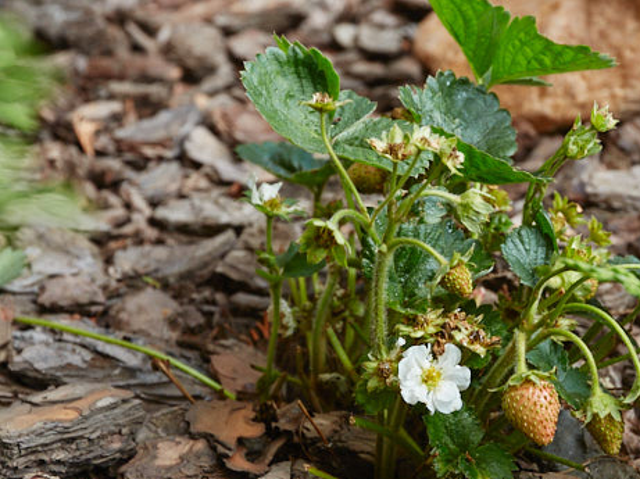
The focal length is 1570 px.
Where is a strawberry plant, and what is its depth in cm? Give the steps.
Pixel: (440, 257)
Endpoints: (320, 52), (535, 446)
Size in pixels = √((535 - 320)² + (446 - 52)²) = 449 px
Actual size ≈ 12.5 cm
Distance = focal length · actual size / size in pixels = 1570 · 12.5 / 449 = 43.7 cm
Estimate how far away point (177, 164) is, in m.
0.628
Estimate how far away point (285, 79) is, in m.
0.436
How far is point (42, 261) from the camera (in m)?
0.555
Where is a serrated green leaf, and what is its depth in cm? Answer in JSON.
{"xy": [501, 39], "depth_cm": 44.5}
